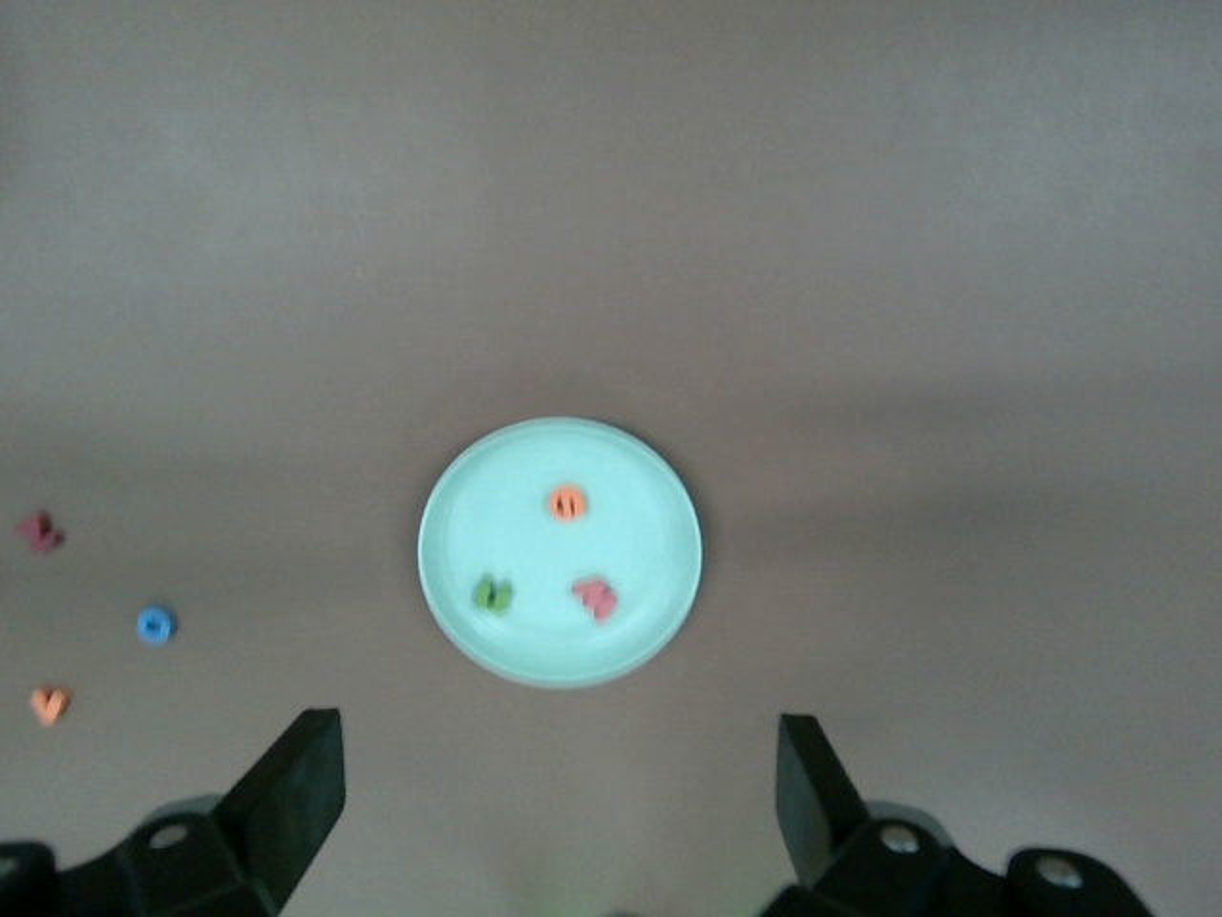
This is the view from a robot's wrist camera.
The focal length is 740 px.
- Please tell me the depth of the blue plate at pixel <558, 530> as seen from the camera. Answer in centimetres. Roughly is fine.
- Roughly 53cm.
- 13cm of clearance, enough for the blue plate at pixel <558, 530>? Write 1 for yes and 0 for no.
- 0
